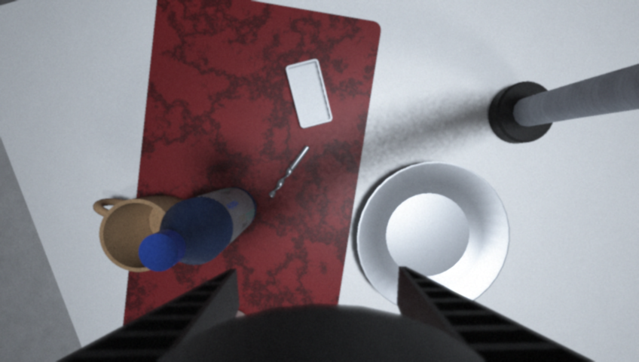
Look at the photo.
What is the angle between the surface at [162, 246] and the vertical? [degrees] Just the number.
90
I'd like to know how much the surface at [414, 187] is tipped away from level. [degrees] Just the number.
21
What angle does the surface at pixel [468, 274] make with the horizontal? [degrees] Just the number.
26
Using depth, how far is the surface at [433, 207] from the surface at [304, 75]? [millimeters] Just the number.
282
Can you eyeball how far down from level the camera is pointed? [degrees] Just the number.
86
